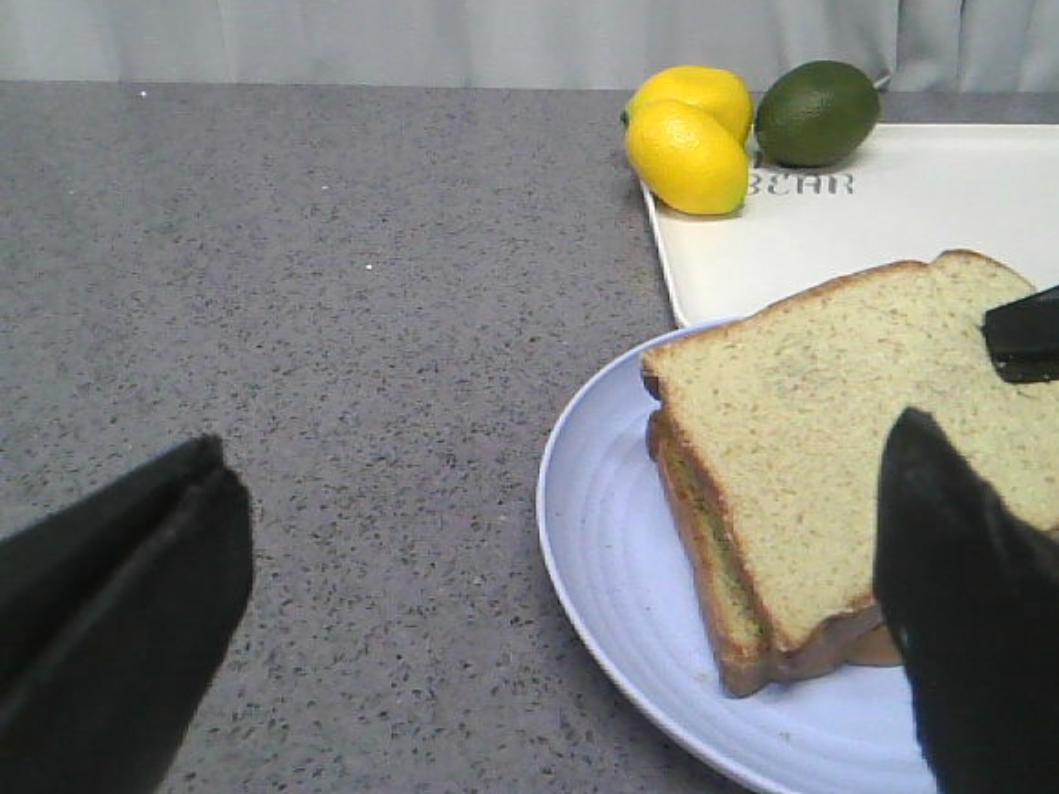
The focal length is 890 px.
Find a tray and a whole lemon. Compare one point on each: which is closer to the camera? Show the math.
Tray: pixel (1014, 194), depth ≈ 57.7 cm
Whole lemon: pixel (684, 154), depth ≈ 51.2 cm
Depths: 51.2 < 57.7
Closer: whole lemon
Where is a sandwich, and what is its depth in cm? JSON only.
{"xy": [781, 399], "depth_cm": 30.4}
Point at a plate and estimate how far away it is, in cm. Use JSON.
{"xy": [834, 734], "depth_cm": 26.6}
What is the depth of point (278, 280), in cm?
47.1
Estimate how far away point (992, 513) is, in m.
0.085
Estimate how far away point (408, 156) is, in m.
0.602
